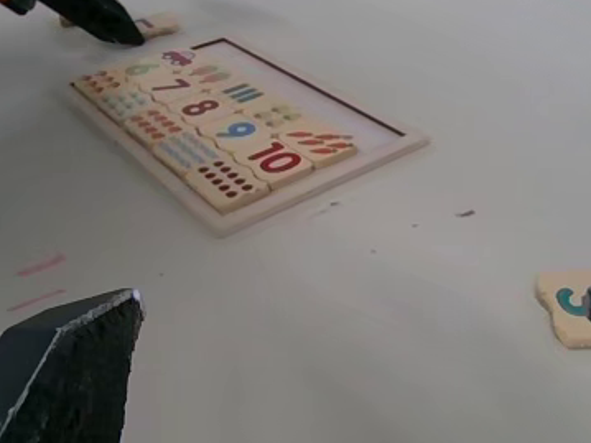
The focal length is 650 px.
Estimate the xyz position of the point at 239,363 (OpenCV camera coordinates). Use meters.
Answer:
(-0.020, 0.050, 0.223)

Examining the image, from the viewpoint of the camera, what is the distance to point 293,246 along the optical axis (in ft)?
0.907

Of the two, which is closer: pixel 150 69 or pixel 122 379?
pixel 122 379

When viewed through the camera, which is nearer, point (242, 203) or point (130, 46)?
point (242, 203)

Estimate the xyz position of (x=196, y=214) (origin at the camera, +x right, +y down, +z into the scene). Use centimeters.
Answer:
(-4.5, -0.2, 29.6)

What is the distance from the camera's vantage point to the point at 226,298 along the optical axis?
25.1cm

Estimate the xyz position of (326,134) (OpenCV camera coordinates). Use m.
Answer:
(0.017, -0.045, 0.342)

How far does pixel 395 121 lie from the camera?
0.358 metres

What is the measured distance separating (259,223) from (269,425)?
0.111 m

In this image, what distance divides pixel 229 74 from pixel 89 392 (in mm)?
347

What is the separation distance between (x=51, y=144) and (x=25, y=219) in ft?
0.233

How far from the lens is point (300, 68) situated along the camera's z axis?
420 millimetres

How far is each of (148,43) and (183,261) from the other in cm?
25.0

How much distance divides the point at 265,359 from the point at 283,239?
7.0 centimetres

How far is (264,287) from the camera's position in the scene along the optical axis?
25.5cm

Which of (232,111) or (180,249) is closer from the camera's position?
(180,249)

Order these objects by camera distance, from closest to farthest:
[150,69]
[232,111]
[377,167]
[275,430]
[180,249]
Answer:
[275,430] → [180,249] → [377,167] → [232,111] → [150,69]

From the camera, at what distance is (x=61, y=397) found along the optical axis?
0.071 m

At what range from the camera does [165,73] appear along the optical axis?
413 millimetres

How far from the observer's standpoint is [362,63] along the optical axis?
42.4 cm

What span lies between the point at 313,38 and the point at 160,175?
0.190 m

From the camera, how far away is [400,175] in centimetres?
31.7

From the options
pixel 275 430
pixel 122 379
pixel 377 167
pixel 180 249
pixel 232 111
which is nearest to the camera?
pixel 122 379
